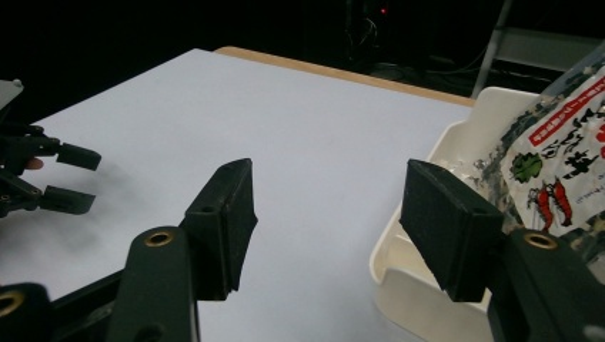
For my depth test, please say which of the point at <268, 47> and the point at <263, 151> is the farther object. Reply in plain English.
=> The more distant is the point at <268, 47>.
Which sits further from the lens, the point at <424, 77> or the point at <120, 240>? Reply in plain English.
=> That's the point at <424, 77>.
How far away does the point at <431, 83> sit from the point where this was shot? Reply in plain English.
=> Roughly 1.740 m from the viewpoint.
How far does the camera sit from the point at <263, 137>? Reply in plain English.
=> The depth is 0.425 m.
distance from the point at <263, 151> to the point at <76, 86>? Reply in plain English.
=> approx 0.857 m
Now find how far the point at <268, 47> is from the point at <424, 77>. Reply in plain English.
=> 0.904 m or so.
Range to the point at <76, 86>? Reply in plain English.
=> 0.931 m or so.
